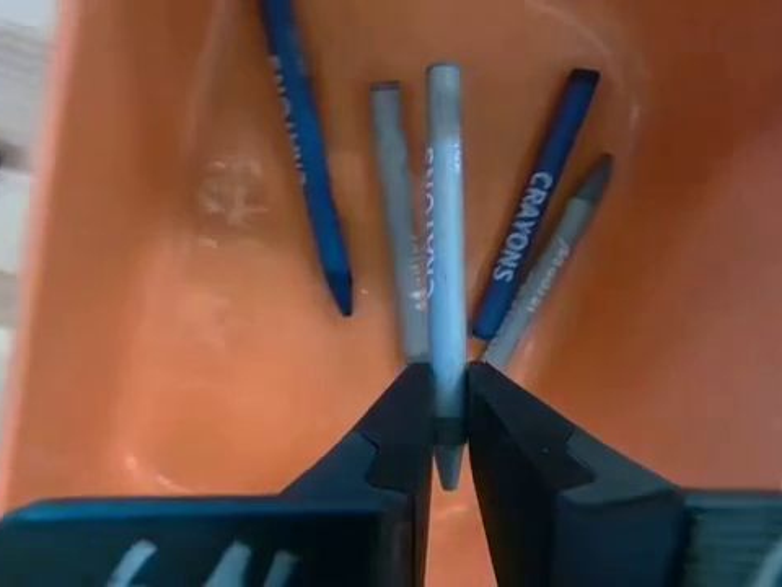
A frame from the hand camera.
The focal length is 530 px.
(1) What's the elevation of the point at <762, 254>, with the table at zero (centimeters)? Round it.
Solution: 4 cm
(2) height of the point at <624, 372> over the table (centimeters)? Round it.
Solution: 2 cm
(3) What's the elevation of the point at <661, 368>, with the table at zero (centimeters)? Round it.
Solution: 3 cm
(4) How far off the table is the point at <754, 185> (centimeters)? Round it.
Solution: 3 cm
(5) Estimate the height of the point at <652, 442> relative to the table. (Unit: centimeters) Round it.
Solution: 4 cm
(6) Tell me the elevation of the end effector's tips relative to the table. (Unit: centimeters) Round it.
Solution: 5 cm
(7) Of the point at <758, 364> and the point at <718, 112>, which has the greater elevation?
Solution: the point at <758, 364>
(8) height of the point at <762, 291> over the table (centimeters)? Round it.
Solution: 5 cm
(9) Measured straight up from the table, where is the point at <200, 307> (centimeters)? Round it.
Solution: 0 cm
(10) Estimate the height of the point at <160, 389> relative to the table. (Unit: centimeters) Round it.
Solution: 0 cm
